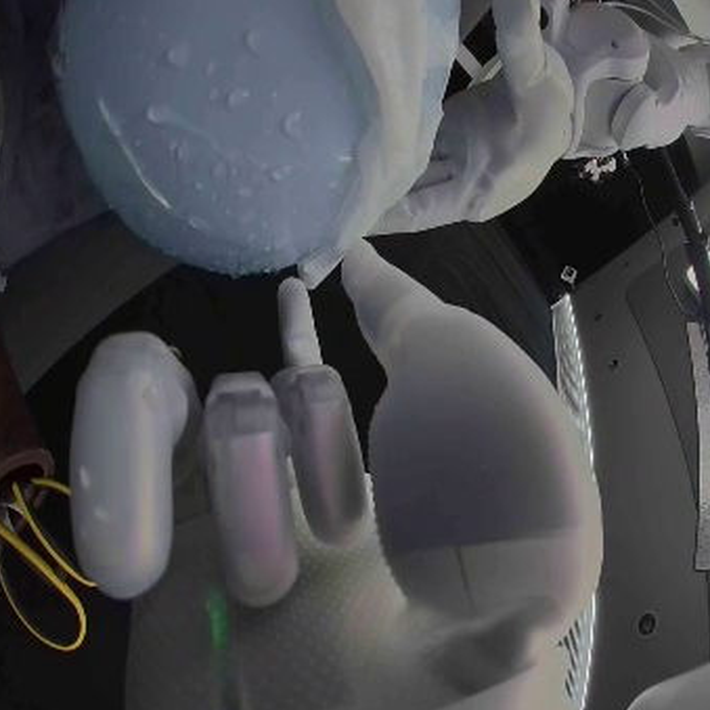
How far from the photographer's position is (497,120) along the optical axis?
0.144 meters

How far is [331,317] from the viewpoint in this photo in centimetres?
79.5

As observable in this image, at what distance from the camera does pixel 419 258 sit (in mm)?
1210

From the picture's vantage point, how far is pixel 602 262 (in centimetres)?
210.0

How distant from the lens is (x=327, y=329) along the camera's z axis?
2.576ft

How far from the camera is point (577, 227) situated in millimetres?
2096

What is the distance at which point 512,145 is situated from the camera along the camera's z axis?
0.144 meters

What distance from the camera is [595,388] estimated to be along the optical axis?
5.183 ft
